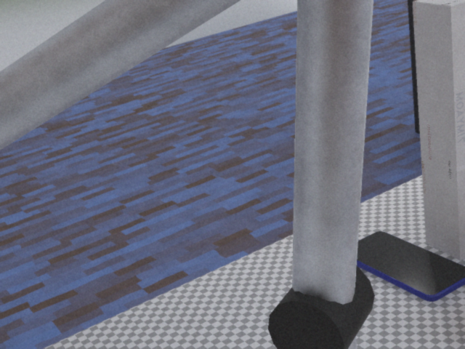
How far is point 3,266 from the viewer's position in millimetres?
2577

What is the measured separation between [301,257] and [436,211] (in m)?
0.341

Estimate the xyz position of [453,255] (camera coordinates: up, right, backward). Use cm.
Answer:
(-9.2, 25.2, -83.9)

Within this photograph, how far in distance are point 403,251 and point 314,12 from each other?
45.6 centimetres

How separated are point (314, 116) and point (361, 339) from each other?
0.313m

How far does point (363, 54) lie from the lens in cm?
48.4

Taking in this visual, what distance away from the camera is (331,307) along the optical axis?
0.556 meters

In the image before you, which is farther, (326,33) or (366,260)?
(366,260)

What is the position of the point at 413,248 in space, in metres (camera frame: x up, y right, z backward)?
(-0.086, 0.211, -0.858)

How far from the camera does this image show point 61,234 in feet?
9.023

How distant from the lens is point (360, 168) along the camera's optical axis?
0.523 meters

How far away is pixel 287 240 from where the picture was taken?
3.083ft

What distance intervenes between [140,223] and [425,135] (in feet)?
6.583

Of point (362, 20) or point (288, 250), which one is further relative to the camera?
point (288, 250)

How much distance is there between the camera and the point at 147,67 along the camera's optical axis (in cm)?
504.4

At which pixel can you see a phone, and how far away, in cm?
(409, 266), 82.2 cm

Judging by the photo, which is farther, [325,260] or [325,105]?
[325,260]

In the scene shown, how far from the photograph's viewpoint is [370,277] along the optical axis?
0.829 metres
